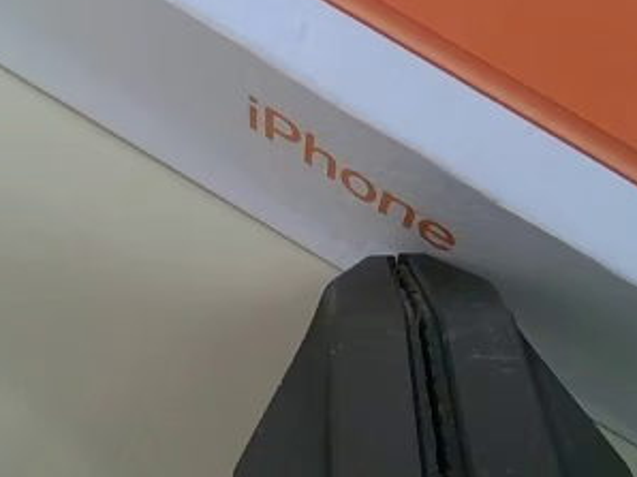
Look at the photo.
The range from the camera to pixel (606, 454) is 2.5 inches.
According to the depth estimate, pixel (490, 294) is 3.2 inches from the camera.
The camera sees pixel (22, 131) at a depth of 4.6 inches.
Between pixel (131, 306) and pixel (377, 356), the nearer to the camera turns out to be pixel (377, 356).
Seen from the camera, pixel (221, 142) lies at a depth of 4.0 inches.
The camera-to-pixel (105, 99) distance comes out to 4.4 inches.
